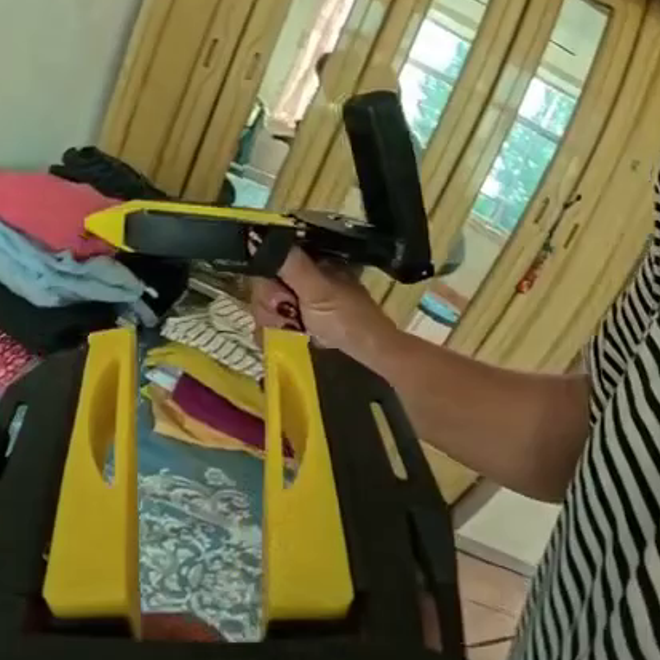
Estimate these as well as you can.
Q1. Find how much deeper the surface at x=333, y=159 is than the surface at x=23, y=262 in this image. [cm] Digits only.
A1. 67.8

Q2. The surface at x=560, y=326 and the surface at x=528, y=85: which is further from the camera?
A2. surface at x=560, y=326

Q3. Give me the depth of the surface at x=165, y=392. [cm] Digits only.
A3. 88.5

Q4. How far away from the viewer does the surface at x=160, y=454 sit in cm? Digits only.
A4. 77.8

